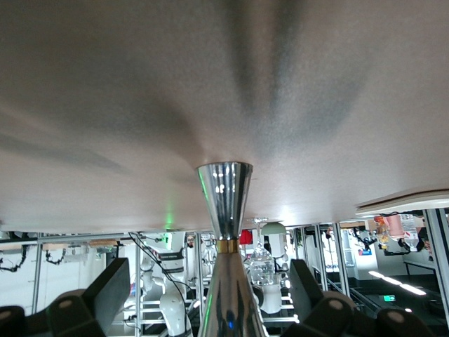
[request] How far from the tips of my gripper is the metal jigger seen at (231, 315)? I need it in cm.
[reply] 2.6
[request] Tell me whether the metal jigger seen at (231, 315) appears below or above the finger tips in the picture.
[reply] below
